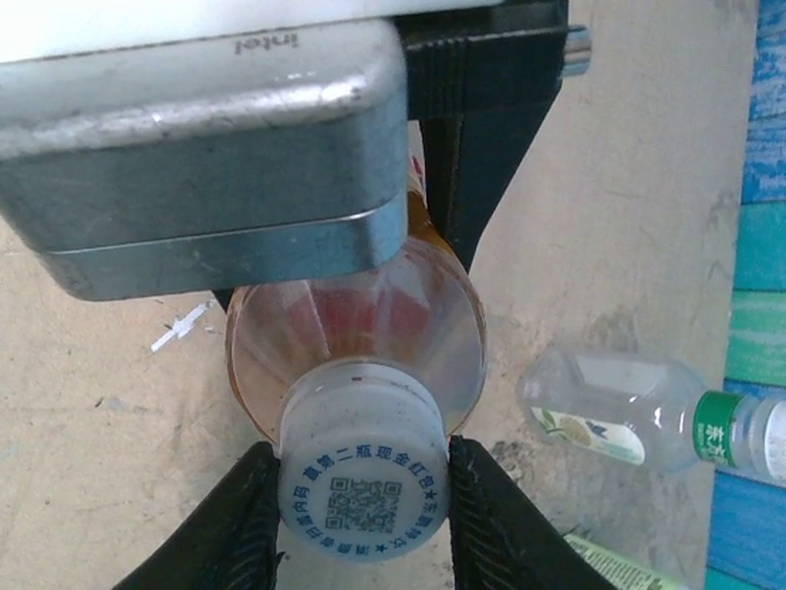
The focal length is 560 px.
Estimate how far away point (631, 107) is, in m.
0.472
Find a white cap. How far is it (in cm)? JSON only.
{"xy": [360, 482], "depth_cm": 8.9}
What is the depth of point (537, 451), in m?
0.408
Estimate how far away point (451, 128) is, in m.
0.117
